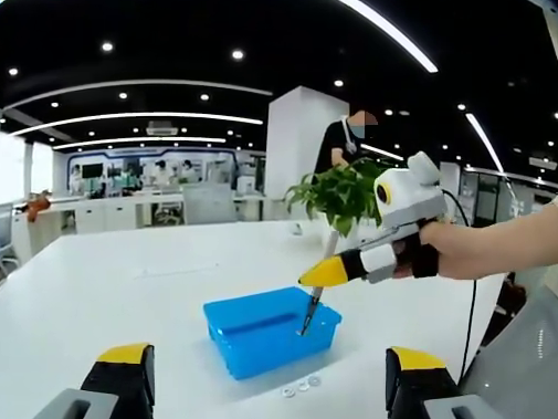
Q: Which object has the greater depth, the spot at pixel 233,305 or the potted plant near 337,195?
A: The potted plant near 337,195.
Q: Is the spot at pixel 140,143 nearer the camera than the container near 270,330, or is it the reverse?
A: The container near 270,330.
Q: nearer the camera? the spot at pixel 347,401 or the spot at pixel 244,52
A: The spot at pixel 347,401.
